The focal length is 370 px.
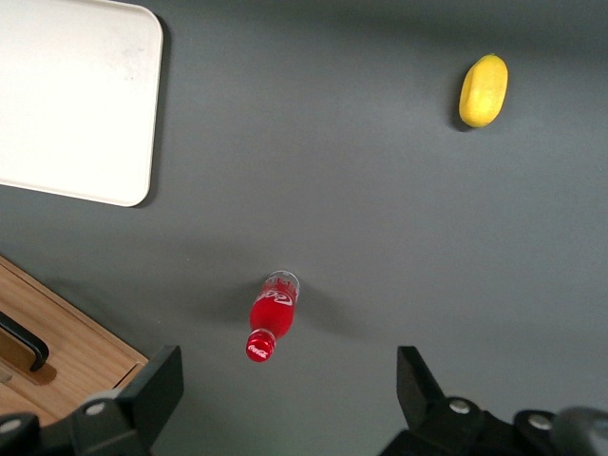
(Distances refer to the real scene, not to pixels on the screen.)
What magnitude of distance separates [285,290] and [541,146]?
0.41 m

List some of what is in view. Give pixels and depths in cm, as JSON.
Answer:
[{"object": "red bottle", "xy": [273, 313], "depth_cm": 42.2}, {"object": "white tray", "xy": [66, 94], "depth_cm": 51.4}, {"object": "cabinet", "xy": [66, 352], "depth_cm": 50.0}]

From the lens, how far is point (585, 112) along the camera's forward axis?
0.49m

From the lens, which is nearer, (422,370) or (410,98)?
(422,370)

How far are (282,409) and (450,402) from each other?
0.56 metres

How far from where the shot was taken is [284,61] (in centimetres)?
49.5

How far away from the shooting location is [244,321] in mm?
569

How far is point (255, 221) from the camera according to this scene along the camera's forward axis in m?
0.54

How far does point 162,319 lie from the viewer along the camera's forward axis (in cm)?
57.4

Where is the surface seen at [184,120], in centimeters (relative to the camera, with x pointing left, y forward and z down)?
(17.5, 51.5, -15.3)

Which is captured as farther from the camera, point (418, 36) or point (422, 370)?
point (418, 36)

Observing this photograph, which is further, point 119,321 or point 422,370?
point 119,321

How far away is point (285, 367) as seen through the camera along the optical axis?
0.58 m

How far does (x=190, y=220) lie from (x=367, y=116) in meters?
0.30

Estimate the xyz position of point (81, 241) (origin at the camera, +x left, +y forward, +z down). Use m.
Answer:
(0.347, 0.554, 0.020)

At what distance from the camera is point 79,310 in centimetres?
57.8

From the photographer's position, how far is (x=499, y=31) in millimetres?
478

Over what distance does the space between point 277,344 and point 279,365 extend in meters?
0.04
